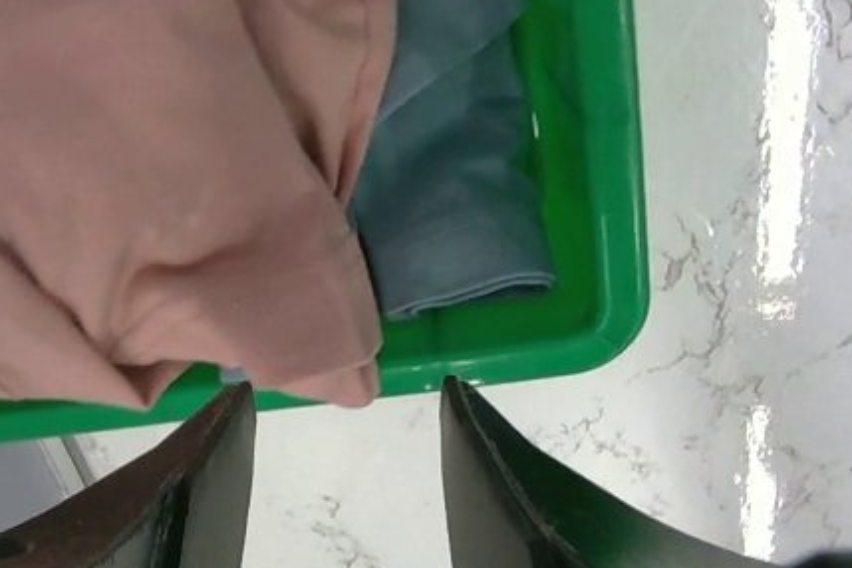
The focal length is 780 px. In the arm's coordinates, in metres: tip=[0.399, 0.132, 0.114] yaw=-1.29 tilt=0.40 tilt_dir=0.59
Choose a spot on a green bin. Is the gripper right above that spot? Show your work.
Green bin: pixel (572, 38)
Going straight down, the gripper lands at: (367, 297)
Gap right in the image ≈ 0.039 m
Gap up in the image ≈ 0.060 m
Image right, in the arm's axes = (cos(yaw), sin(yaw)) = (cos(-1.29), sin(-1.29)) = (0.277, -0.961)
Image up, in the arm's axes = (-sin(yaw), cos(yaw)) = (0.961, 0.277)
Move = gap right × image right + gap up × image up = 0.039 × (0.277, -0.961) + 0.060 × (0.961, 0.277) = (0.068, -0.021) m
New position = tip + move = (0.399, 0.132) + (0.068, -0.021) = (0.467, 0.111) m
Distance to move = √(0.068² + (-0.021)²) = 0.071 m
Lined up (within 0.02 m)? 0.071 ≥ 0.02, so no
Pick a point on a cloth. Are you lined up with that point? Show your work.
Cloth: pixel (44, 86)
Going straight down, the gripper lands at: (367, 297)
Gap right in the image ≈ -0.064 m
Gap up in the image ≈ 0.051 m
Image right, in the arm's axes = (cos(yaw), sin(yaw)) = (cos(-1.29), sin(-1.29)) = (0.277, -0.961)
Image up, in the arm's axes = (-sin(yaw), cos(yaw)) = (0.961, 0.277)
Move = gap right × image right + gap up × image up = -0.064 × (0.277, -0.961) + 0.051 × (0.961, 0.277) = (0.031, 0.076) m
New position = tip + move = (0.399, 0.132) + (0.031, 0.076) = (0.430, 0.208) m
Distance to move = √(0.031² + 0.076²) = 0.082 m
Lined up (within 0.02 m)? 0.082 ≥ 0.02, so no
